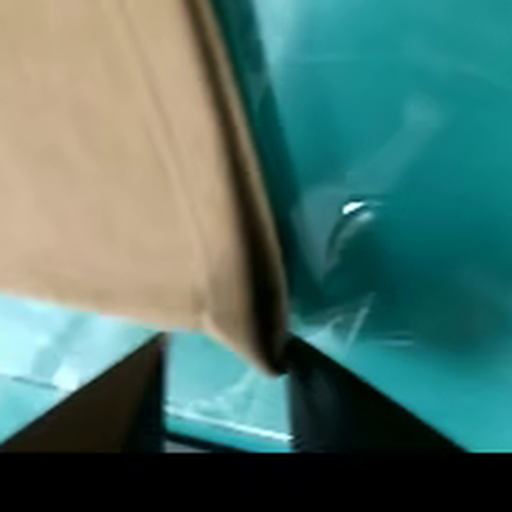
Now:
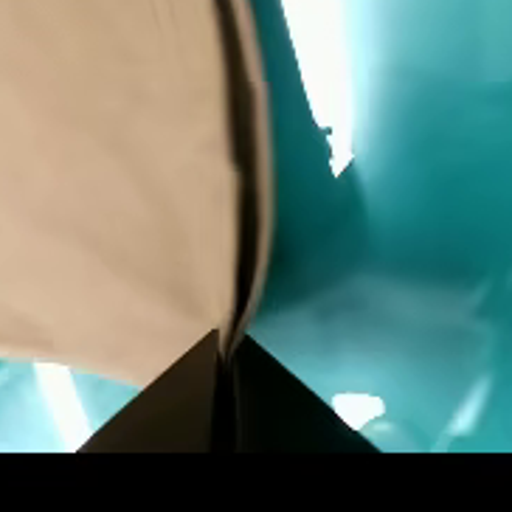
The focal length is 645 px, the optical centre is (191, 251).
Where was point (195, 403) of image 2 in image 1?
on the gripper
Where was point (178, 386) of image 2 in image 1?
on the gripper
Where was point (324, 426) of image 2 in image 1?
on the gripper
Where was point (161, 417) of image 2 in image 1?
on the gripper
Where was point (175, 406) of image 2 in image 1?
on the gripper
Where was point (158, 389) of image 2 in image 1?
on the gripper
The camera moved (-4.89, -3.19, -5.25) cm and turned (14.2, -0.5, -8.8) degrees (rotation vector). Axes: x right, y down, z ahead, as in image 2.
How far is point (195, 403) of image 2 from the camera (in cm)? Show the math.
In image 1: it moves with the camera, so can't triangulate
Estimated depth ≈ 12.3 cm
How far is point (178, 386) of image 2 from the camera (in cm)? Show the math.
In image 1: it moves with the camera, so can't triangulate
Estimated depth ≈ 13.1 cm
